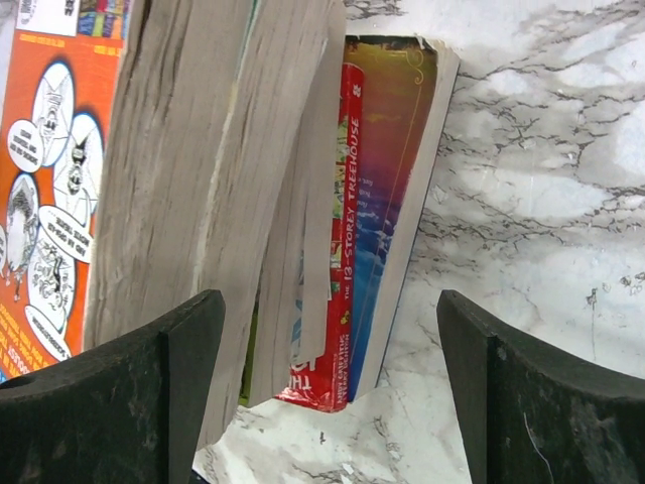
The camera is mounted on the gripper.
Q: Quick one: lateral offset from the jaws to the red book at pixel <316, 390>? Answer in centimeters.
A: 1.1 centimeters left
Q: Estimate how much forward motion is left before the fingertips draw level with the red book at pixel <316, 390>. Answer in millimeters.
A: 14 millimeters
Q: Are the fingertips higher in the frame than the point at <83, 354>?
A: yes
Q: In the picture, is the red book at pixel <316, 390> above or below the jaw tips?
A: below
